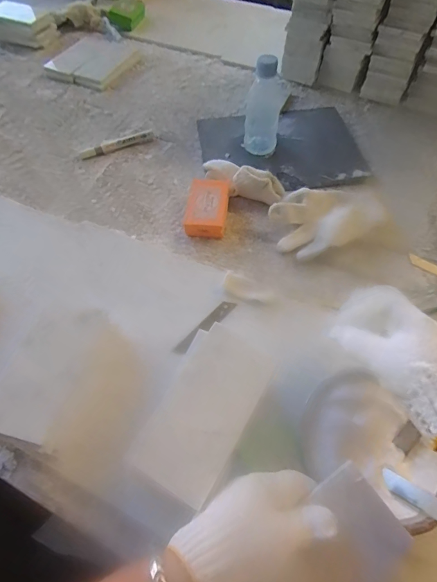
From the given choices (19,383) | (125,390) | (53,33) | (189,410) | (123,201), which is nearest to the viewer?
(189,410)

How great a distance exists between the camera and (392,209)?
591mm

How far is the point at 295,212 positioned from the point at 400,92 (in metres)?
0.38

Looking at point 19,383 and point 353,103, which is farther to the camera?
point 353,103

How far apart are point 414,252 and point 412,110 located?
36.1cm

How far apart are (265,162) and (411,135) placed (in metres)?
0.28

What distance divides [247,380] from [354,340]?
0.341 ft

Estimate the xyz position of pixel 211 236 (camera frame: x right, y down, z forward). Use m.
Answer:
(-0.011, -0.082, 0.569)

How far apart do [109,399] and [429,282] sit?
0.45 metres

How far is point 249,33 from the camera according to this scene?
3.097 ft

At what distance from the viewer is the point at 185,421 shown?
0.34 meters

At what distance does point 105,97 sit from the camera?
0.80m

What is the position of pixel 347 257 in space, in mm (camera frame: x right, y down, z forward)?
(187, -49, 546)

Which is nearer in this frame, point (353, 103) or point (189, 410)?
point (189, 410)

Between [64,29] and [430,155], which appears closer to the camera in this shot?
[430,155]

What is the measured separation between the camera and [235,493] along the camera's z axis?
0.30 metres

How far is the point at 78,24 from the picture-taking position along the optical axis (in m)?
0.96

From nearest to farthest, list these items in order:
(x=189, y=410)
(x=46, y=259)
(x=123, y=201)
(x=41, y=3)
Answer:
(x=189, y=410), (x=46, y=259), (x=123, y=201), (x=41, y=3)

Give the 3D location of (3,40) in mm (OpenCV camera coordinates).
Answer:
(-532, -621, 938)

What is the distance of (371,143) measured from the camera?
699 millimetres

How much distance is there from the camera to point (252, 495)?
297 mm

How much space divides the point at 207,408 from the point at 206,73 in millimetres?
776

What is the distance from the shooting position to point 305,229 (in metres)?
0.57
